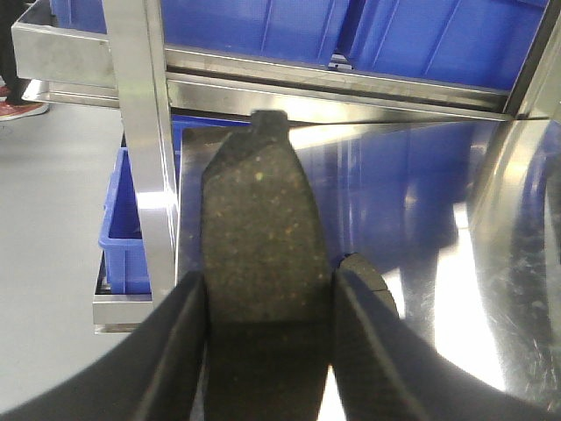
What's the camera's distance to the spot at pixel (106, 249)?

In this image, the depth of the spot at pixel (106, 249) is roughly 83.4 centimeters.

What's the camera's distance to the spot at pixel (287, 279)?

In this image, the depth of the spot at pixel (287, 279) is roughly 10.9 centimeters.

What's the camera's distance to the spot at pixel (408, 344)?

In this image, the depth of the spot at pixel (408, 344) is roughly 8.1 centimeters.

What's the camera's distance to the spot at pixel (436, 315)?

In this image, the depth of the spot at pixel (436, 315) is roughly 37.9 centimeters.

